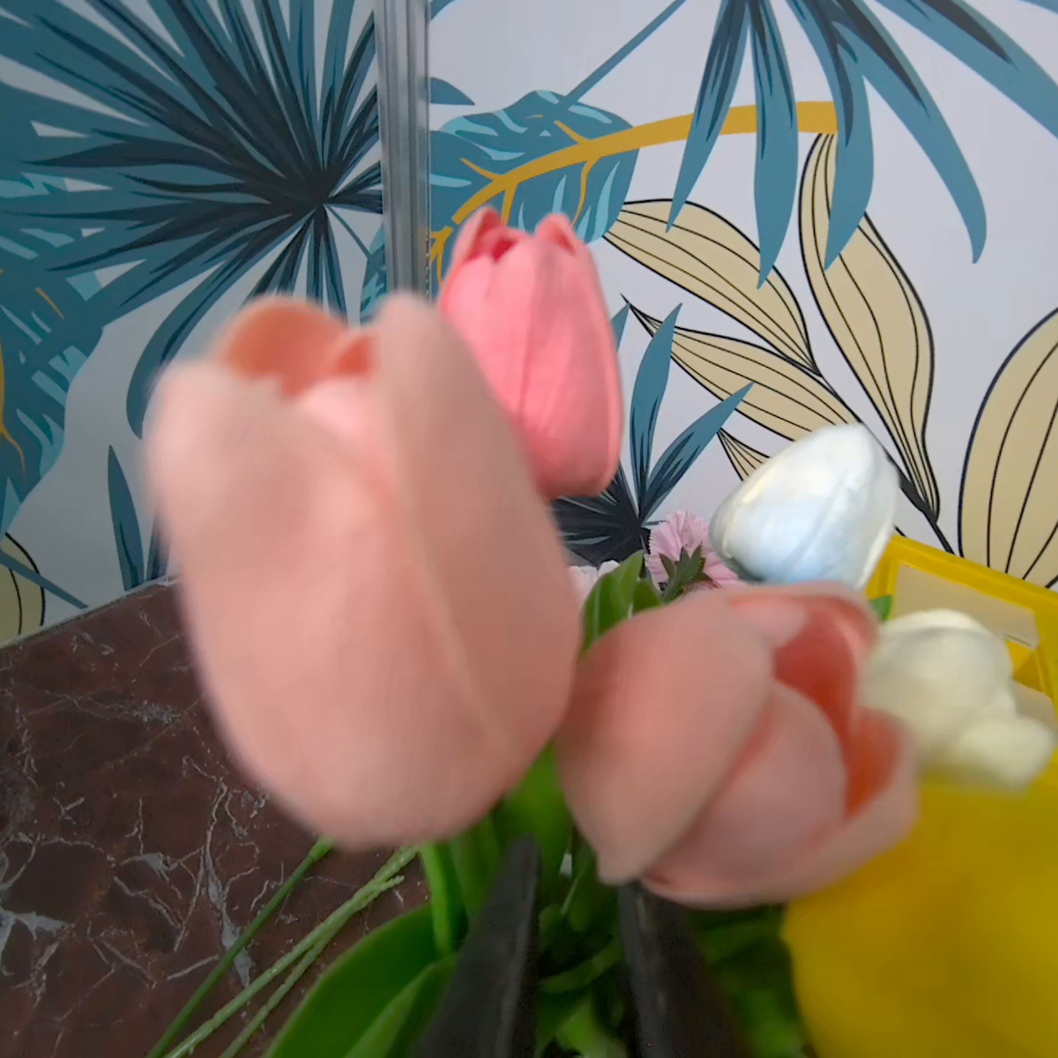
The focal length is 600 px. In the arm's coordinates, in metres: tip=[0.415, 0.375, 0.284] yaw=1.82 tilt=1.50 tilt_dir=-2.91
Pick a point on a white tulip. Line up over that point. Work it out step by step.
White tulip: at (806, 523)
Going straight down, the gripper lands: below the picture
Offset right in the picture: about 0.042 m
Offset up in the picture: about 0.051 m
Picture right, in the arm's axes = (cos(yaw), sin(yaw)) = (cos(1.82), sin(1.82)) = (-0.247, 0.969)
Picture up, in the arm's axes = (-sin(yaw), cos(yaw)) = (-0.969, -0.247)
Move = offset right * picture right + offset up * picture up = 0.042 * (-0.247, 0.969) + 0.051 * (-0.969, -0.247) = (-0.060, 0.028) m
Goal = tip + move = (0.415, 0.375) + (-0.060, 0.028) = (0.355, 0.403) m
Length of the move = sqrt((-0.060)^2 + 0.028^2) = 0.066 m
Already lined up (within 0.02 m)? 0.066 >= 0.02, so no
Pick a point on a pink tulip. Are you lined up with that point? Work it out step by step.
Pink tulip: at (517, 292)
Going straight down, the gripper lands: below the picture
Offset right in the picture: about -0.021 m
Offset up in the picture: about 0.040 m
Picture right, in the arm's axes = (cos(yaw), sin(yaw)) = (cos(1.82), sin(1.82)) = (-0.247, 0.969)
Picture up, in the arm's axes = (-sin(yaw), cos(yaw)) = (-0.969, -0.247)
Move = offset right * picture right + offset up * picture up = -0.021 * (-0.247, 0.969) + 0.040 * (-0.969, -0.247) = (-0.034, -0.030) m
Goal = tip + move = (0.415, 0.375) + (-0.034, -0.030) = (0.381, 0.345) m
Length of the move = sqrt((-0.034)^2 + (-0.030)^2) = 0.045 m
Lined up (within 0.02 m)? 0.045 >= 0.02, so no
